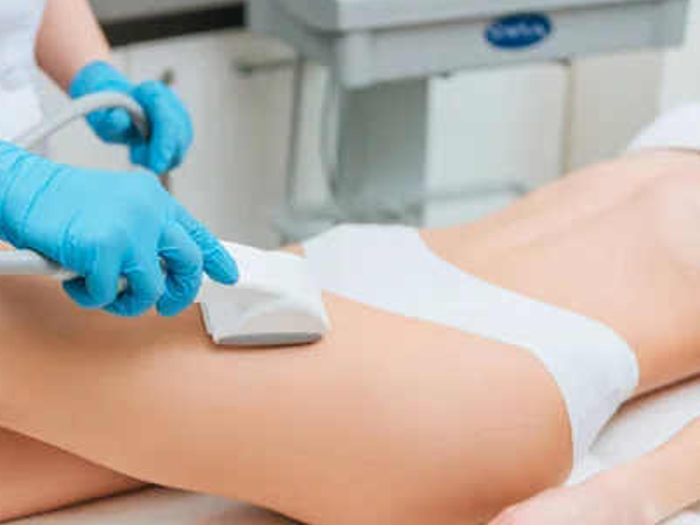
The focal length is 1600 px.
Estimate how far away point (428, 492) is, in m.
1.101
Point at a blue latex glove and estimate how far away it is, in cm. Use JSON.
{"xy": [85, 226], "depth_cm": 95.0}
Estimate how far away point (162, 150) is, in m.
1.363
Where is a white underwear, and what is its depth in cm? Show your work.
Position in the image: (482, 315)
Edge pixels: (322, 235), (631, 392)
Apparent size = √((631 − 322)² + (392 − 235)²) = 347 px
True size ≈ 26.0 cm
Depth = focal length × true size ÷ apparent size = 1600 × 26.0 ÷ 347 = 119.9 cm
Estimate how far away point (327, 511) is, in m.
1.107
